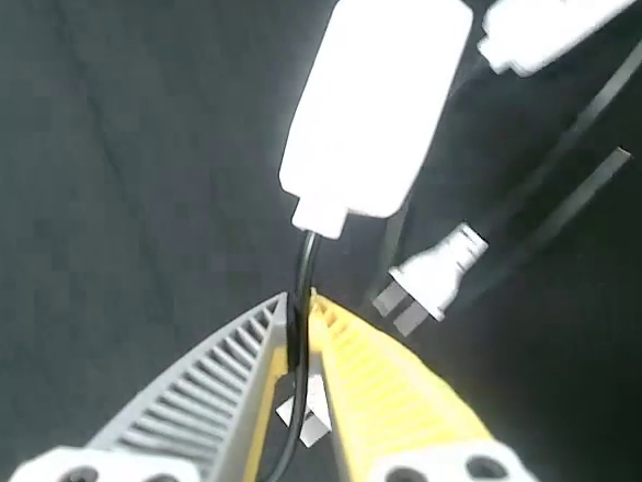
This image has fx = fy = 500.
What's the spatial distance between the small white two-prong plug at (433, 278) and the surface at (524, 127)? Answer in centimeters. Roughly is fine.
about 7 centimeters

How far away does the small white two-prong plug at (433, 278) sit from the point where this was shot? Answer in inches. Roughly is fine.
about 8 inches

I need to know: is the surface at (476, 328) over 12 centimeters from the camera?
yes

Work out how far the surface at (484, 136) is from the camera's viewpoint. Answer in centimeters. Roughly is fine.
about 21 centimeters

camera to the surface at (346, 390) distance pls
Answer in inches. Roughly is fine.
about 4 inches

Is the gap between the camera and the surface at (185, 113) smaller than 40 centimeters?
yes

